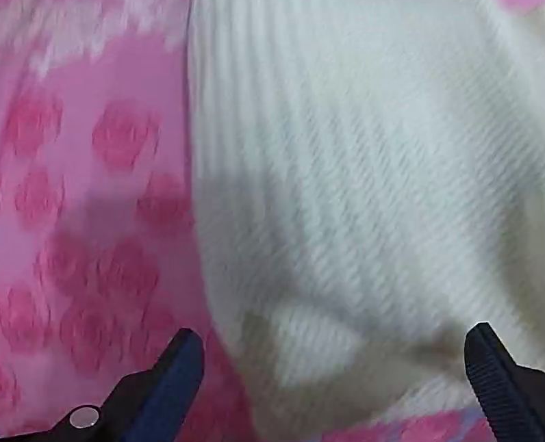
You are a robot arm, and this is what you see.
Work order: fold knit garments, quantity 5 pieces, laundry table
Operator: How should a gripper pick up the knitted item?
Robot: Pinch a fold of it gently and lift slowly so the knit doesn't stretch or snag.
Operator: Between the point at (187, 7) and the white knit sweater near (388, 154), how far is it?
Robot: Best guess: 148mm.
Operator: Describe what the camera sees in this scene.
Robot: A piece of white ribbed knit fabric, possibly a garment, lies on a pink cloth with a darker pink rose-like pattern. Two dark gripper fingers reach in from the bottom corners, and a soft shadow falls across the fabric. The picture is somewhat blurry.
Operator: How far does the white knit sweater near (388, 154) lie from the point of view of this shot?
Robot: It's 200mm away.
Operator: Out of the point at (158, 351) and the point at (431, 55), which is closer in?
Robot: It looks like the point at (158, 351) is nearer.
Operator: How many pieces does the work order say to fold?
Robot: 5 pieces
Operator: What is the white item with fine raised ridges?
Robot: A ribbed knit fabric item
